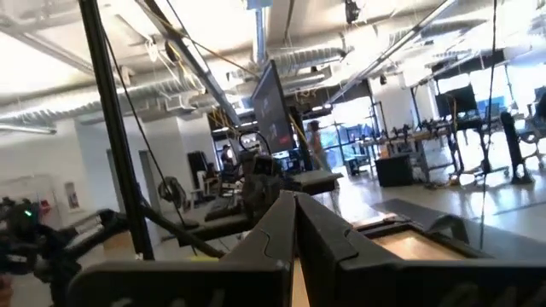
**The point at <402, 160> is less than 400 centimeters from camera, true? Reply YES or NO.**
NO

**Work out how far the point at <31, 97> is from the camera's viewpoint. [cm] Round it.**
Around 438 centimeters

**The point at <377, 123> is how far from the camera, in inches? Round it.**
Around 224 inches

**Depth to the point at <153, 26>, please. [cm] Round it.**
Around 335 centimeters

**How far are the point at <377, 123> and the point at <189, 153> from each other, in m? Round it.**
Around 3.94 meters

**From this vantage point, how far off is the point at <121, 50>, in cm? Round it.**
Around 381 centimeters

